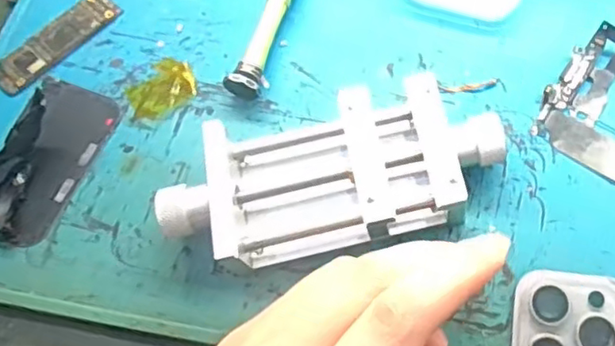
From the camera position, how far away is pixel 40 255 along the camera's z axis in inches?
11.43

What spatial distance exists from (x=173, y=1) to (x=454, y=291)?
0.22 metres

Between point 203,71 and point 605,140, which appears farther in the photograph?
point 203,71

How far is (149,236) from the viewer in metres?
0.28

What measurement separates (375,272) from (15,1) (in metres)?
0.25

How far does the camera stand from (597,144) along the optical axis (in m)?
0.26

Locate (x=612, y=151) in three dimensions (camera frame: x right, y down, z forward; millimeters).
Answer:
(133, -9, 252)

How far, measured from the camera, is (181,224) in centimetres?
26.0

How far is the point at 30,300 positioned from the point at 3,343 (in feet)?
0.06

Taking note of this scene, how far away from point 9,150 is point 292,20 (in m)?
0.14

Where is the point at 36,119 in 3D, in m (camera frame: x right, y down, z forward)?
(-0.117, -0.025, 0.301)

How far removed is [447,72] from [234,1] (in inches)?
4.61

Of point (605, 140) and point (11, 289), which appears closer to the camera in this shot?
point (605, 140)

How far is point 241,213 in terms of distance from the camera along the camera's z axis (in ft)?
0.87

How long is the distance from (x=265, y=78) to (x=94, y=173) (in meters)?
0.09

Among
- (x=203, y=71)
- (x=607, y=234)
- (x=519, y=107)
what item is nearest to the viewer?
(x=607, y=234)

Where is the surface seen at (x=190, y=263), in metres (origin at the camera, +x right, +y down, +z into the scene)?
(-0.047, 0.037, 0.275)

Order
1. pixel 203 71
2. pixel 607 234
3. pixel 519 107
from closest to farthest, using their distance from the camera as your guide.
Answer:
pixel 607 234 → pixel 519 107 → pixel 203 71

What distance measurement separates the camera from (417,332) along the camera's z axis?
18.0 cm

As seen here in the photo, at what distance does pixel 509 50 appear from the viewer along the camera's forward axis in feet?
0.92

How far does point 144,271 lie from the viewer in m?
0.28

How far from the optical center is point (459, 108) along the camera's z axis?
276 millimetres
